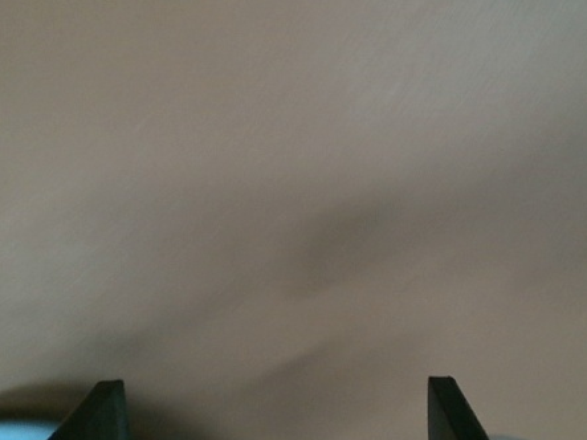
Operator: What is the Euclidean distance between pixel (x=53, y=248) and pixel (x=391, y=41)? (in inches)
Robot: roughly 6.9 inches
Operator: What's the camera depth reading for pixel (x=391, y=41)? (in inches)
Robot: roughly 8.5 inches
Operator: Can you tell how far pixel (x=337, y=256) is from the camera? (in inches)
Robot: roughly 9.0 inches
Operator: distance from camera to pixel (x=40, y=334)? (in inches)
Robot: roughly 9.5 inches
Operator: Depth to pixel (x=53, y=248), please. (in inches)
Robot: roughly 9.3 inches
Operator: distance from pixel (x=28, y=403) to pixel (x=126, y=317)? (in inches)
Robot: roughly 2.5 inches
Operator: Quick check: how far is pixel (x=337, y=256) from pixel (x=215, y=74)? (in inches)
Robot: roughly 3.8 inches
